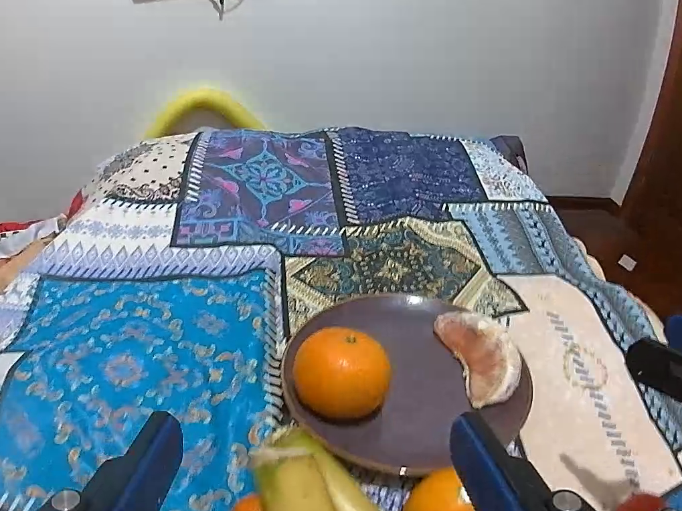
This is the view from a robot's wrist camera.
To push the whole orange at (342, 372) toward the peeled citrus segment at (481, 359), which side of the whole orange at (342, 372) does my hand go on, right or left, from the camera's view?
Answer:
left
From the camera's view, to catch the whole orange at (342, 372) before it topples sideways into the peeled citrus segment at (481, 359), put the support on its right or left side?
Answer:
right
